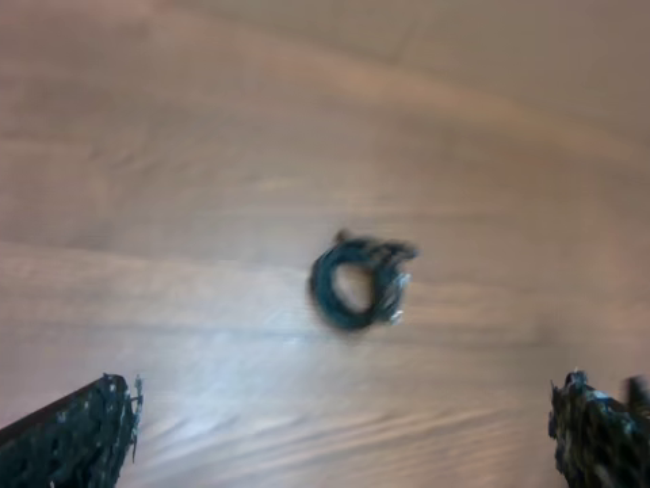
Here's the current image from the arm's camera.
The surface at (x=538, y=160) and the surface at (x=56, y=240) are 0.726 m apart.
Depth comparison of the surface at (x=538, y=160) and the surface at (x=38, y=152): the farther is the surface at (x=538, y=160).
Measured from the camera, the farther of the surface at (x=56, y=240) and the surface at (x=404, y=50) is the surface at (x=404, y=50).
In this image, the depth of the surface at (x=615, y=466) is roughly 0.075 m.
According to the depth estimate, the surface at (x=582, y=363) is 0.626 m from the camera.
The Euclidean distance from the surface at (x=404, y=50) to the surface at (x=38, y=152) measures 0.525 m.
